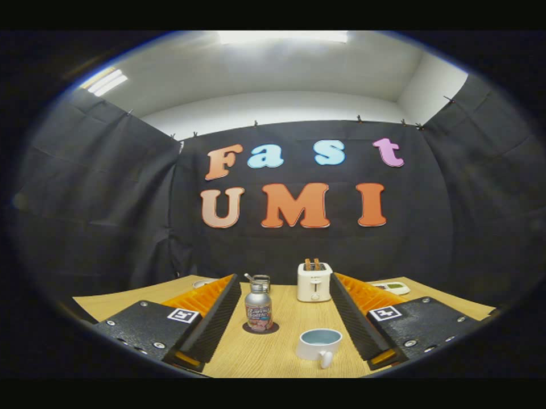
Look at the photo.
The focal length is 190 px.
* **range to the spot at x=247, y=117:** 151.1 cm.
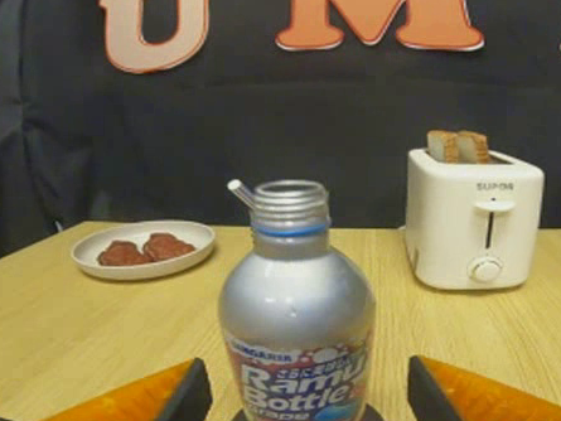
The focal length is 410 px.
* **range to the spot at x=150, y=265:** 50.9 cm.
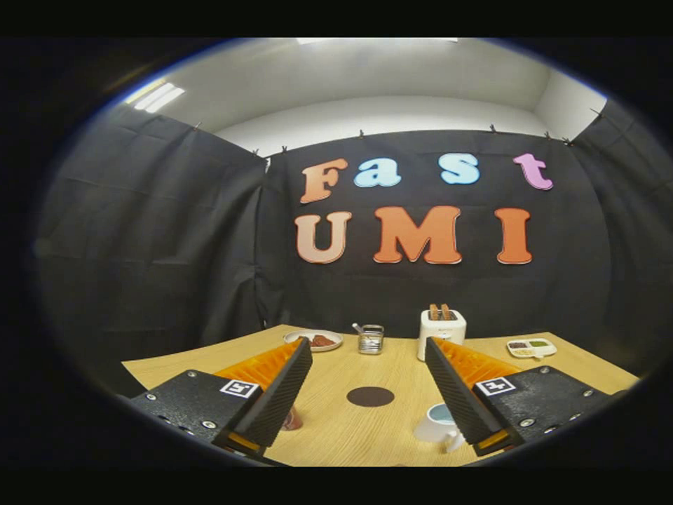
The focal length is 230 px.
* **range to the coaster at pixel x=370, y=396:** 42.6 cm.
